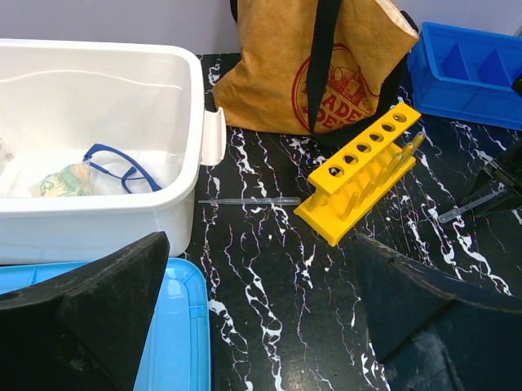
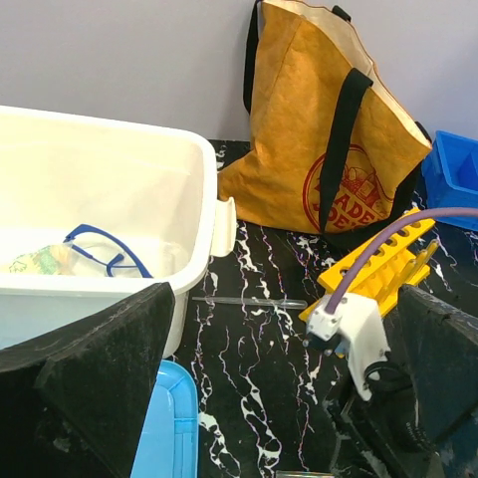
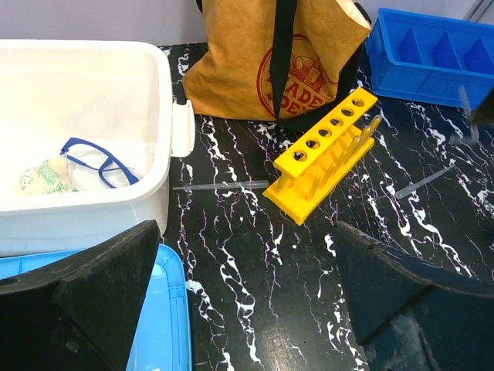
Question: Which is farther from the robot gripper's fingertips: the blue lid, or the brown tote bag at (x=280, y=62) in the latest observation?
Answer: the brown tote bag

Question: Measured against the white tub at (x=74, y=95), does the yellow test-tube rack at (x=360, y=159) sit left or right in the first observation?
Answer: right

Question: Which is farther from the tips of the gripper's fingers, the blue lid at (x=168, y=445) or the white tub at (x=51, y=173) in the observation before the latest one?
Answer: the white tub

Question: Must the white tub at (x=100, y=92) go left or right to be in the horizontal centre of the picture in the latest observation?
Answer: right

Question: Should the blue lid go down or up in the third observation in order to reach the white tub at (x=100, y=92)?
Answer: up

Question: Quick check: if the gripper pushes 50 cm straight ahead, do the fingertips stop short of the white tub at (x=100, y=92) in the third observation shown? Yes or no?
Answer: no

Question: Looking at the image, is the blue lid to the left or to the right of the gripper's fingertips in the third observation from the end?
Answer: left

